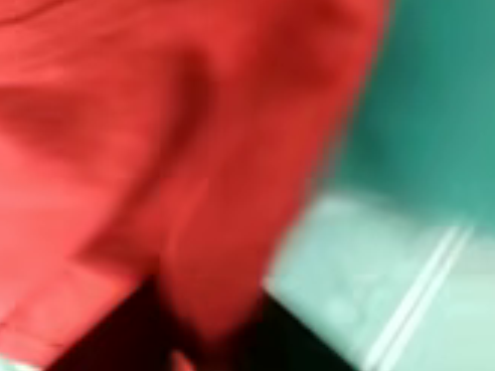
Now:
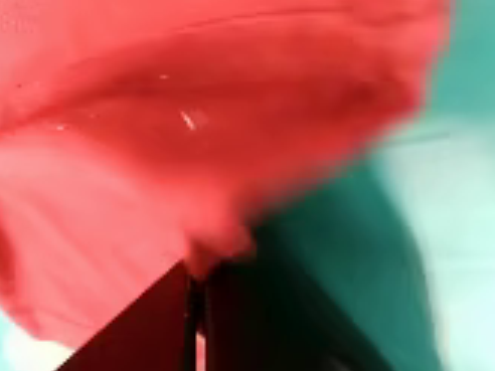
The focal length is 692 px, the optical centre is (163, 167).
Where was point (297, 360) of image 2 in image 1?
on the gripper
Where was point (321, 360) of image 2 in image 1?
on the gripper
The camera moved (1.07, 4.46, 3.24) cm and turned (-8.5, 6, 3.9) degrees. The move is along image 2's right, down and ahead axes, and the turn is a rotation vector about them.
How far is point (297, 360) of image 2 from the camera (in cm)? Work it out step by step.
Same point in image 1: it moves with the camera, so can't triangulate
Depth by eye: about 11.0 cm
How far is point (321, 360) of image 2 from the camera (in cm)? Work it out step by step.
Same point in image 1: it moves with the camera, so can't triangulate
Depth by eye: about 11.0 cm
